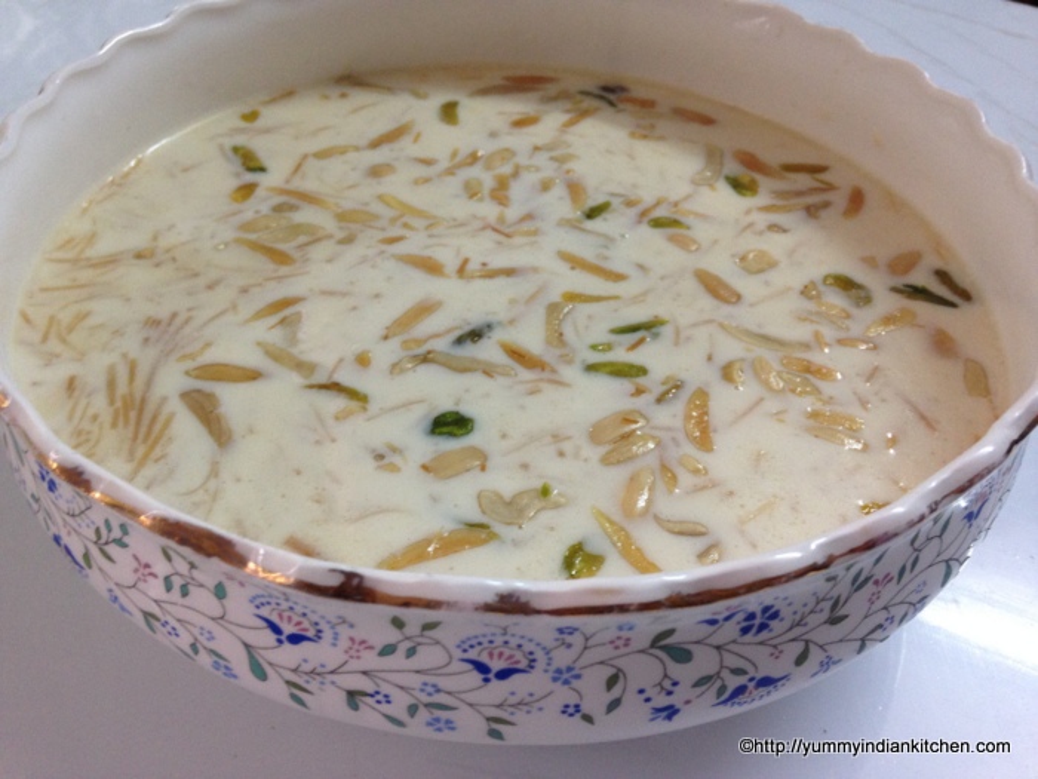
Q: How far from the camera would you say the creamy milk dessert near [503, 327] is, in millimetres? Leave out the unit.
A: 339
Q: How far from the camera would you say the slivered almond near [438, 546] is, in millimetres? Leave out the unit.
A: 293
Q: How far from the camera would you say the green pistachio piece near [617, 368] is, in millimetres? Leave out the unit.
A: 329
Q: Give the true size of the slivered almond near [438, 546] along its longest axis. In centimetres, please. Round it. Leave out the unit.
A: 2
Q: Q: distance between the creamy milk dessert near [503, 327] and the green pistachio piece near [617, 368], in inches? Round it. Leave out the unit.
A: 1
